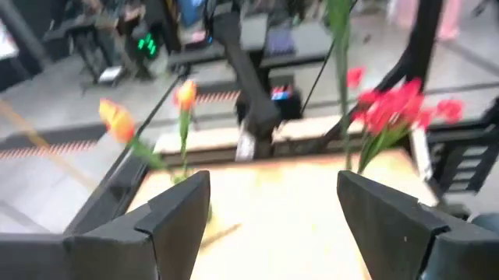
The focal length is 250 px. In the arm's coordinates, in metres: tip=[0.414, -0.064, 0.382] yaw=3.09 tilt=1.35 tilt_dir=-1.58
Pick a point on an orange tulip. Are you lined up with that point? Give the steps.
Orange tulip: at (115, 115)
Spot straight below the gripper: below the image
Gap right in the image ≈ -0.215 m
Gap up in the image ≈ 0.235 m
Image right, in the arm's axes = (cos(yaw), sin(yaw)) = (cos(3.09), sin(3.09)) = (-0.999, 0.052)
Image up, in the arm's axes = (-sin(yaw), cos(yaw)) = (-0.052, -0.999)
Move = gap right × image right + gap up × image up = -0.215 × (-0.999, 0.052) + 0.235 × (-0.052, -0.999) = (0.203, -0.246) m
Goal = tip + move = (0.414, -0.064) + (0.203, -0.246) = (0.617, -0.310) m
Length of the move = √(0.203² + (-0.246)²) = 0.319 m
Lined up (within 0.02 m)? 0.319 ≥ 0.02, so no
